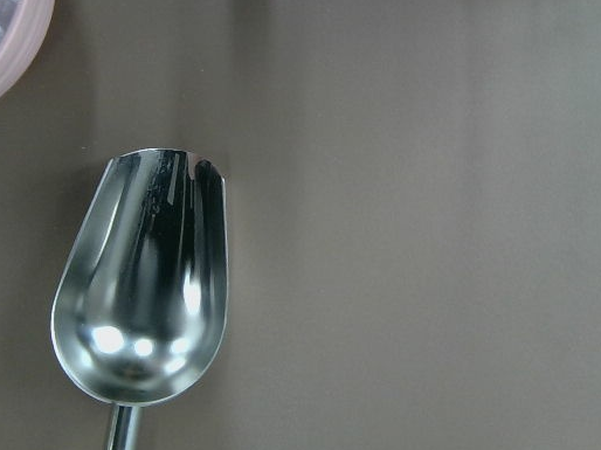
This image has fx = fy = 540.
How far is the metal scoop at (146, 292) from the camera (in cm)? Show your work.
Actual size ≈ 14.9 cm
Edge pixels: (108, 401), (196, 155)
Size in the image = √((196 − 108)² + (401 − 155)²) = 261 px
Depth = focal length × actual size / size in the image = 540 × 14.9 / 261 = 30.8 cm
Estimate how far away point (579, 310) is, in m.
0.36
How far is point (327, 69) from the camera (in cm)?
34.8
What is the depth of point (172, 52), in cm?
34.4
